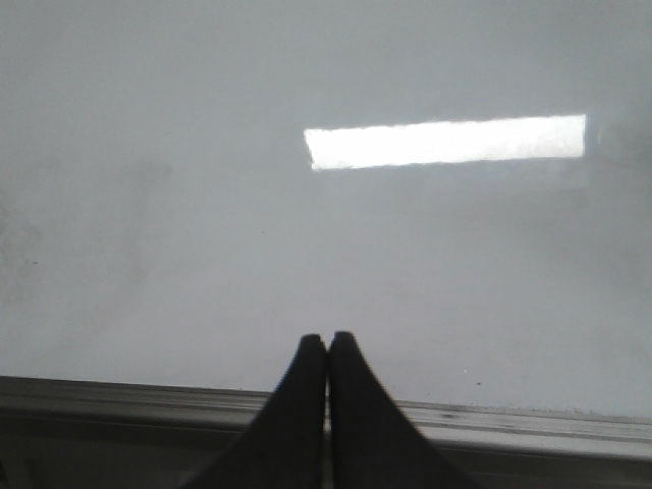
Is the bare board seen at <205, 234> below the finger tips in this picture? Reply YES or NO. NO.
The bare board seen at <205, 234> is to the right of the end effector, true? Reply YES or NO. NO
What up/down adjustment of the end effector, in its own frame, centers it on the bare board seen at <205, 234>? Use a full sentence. The up/down offset of the bare board seen at <205, 234> from the tool axis, in the gripper's frame, is 3.7 cm down.
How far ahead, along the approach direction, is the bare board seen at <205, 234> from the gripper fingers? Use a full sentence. Only counting the approach direction, the bare board seen at <205, 234> is forward of the fingertip plane by 18.8 cm.
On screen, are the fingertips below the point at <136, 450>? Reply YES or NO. NO.
